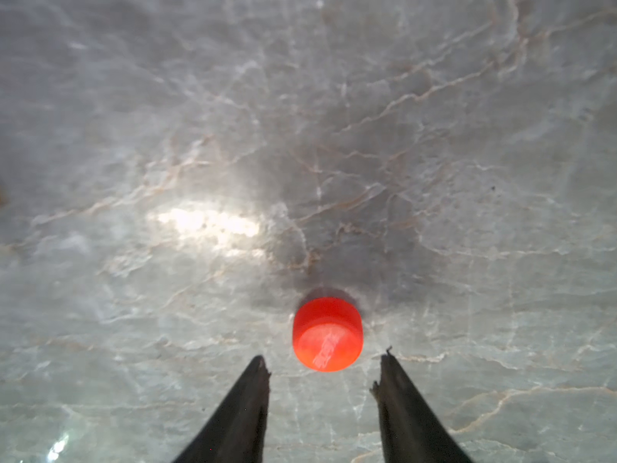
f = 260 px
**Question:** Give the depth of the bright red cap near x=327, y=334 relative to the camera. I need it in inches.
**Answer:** 4.0 inches

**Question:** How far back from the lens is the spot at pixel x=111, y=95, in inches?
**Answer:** 3.1 inches

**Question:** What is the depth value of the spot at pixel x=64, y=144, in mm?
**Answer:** 86 millimeters

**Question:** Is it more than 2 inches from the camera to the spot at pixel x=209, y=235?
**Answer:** Yep

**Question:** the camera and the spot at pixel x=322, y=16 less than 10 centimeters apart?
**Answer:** Yep

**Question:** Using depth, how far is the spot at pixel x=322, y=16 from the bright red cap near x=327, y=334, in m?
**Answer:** 0.096 meters

